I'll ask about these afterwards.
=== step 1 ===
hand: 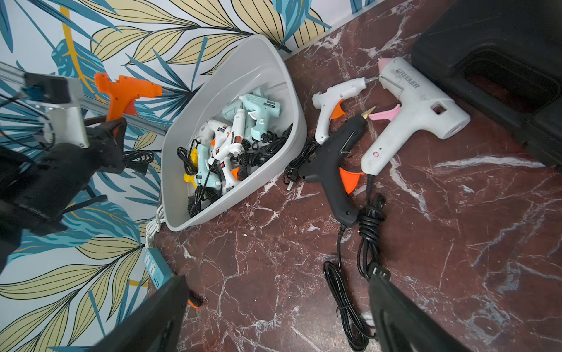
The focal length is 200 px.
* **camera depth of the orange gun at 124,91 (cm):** 37
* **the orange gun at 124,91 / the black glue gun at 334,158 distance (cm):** 41
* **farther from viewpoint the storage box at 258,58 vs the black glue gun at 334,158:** storage box
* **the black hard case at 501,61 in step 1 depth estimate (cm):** 23
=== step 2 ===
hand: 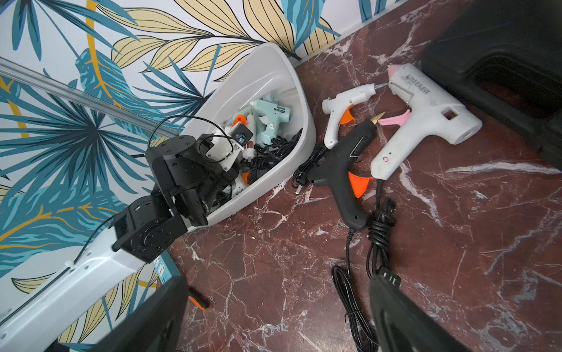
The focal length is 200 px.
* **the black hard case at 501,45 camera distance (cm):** 23
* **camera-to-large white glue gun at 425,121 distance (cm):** 29
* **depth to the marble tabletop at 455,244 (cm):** 27
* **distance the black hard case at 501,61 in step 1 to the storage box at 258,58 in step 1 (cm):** 45
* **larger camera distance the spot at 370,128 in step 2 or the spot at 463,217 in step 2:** spot at 370,128 in step 2
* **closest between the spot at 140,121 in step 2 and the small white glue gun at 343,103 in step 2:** small white glue gun at 343,103 in step 2
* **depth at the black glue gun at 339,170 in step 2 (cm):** 36
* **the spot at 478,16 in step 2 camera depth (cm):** 25
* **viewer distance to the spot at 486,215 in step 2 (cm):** 26
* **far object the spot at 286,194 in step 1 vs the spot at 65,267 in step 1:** spot at 65,267 in step 1
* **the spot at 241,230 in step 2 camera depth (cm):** 52
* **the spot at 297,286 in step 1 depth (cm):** 38
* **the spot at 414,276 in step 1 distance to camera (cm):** 28
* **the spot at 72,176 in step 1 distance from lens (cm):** 28
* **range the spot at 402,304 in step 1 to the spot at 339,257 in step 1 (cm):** 29
